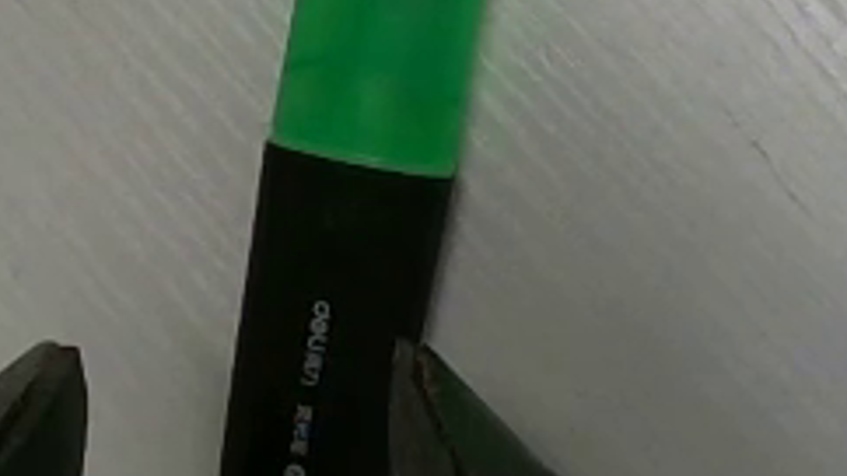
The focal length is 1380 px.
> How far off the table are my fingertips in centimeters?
6.0 cm
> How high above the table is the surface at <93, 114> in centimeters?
0.0 cm
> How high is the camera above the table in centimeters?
19.8 cm
